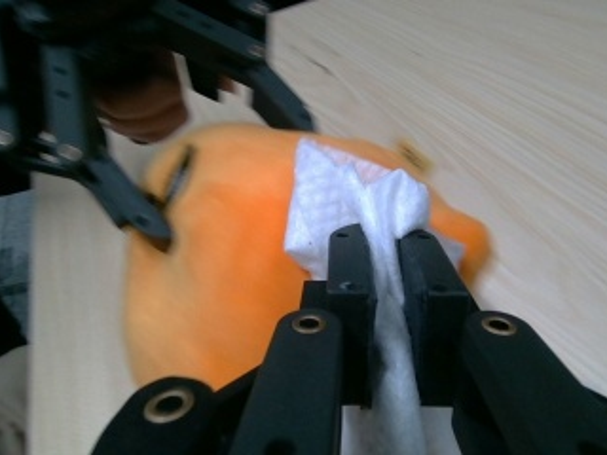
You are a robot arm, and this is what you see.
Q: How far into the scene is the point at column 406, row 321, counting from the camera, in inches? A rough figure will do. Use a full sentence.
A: Seen from the camera, the point at column 406, row 321 lies at a depth of 3 inches.
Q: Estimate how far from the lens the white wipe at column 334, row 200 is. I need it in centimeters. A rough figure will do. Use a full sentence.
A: Relative to the camera, the white wipe at column 334, row 200 sits at a depth of 11 centimeters.
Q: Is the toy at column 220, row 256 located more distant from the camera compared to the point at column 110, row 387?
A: No.
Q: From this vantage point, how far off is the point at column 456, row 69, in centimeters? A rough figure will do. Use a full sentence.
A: The point at column 456, row 69 appears at a camera distance of 34 centimeters.
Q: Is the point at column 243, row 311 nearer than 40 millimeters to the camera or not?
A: No.
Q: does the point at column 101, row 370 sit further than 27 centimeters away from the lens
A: No.
